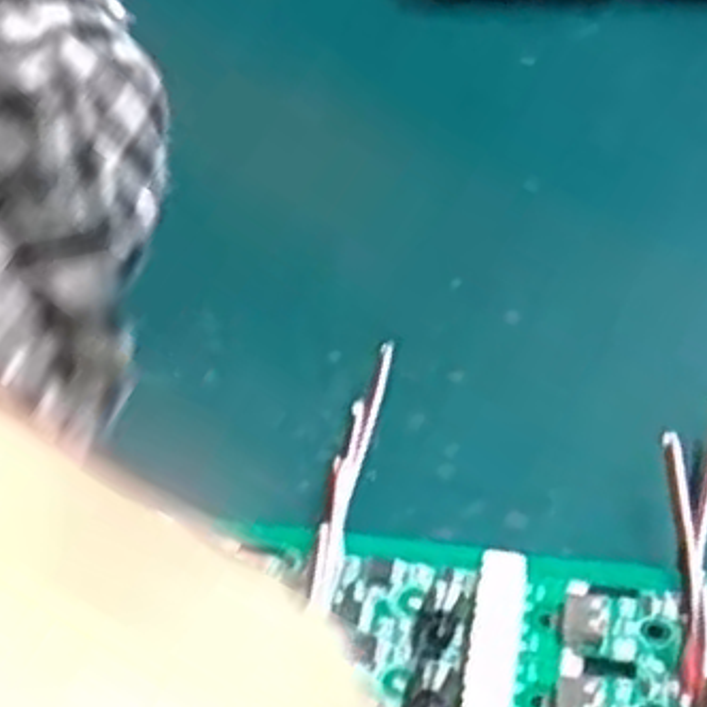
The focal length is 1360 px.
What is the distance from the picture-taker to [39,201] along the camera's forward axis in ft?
0.623

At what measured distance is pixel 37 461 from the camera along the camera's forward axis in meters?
0.155

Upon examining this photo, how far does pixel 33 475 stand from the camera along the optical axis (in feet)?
0.503

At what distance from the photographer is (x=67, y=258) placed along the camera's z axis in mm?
192

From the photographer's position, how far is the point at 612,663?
230 mm

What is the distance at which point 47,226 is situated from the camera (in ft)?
0.627

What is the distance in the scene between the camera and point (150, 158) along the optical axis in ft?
0.760
